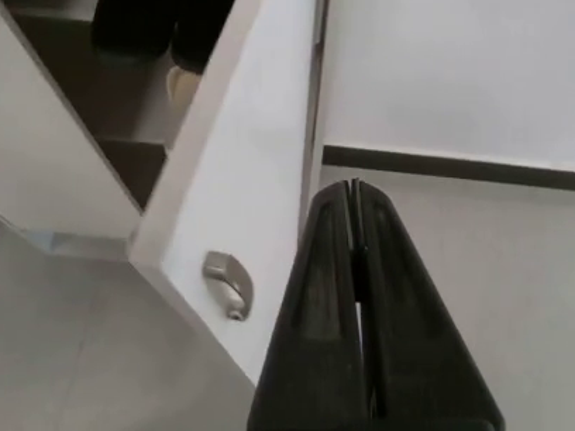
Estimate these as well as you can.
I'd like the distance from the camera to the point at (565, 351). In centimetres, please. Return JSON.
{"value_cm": 104.5}
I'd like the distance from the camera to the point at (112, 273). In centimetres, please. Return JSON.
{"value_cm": 112.9}
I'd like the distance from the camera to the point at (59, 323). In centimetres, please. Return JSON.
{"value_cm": 109.3}
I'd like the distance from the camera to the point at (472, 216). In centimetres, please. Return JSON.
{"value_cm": 116.0}
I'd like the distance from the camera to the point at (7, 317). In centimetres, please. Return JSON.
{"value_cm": 110.4}
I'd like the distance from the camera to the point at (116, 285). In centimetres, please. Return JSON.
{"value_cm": 112.0}
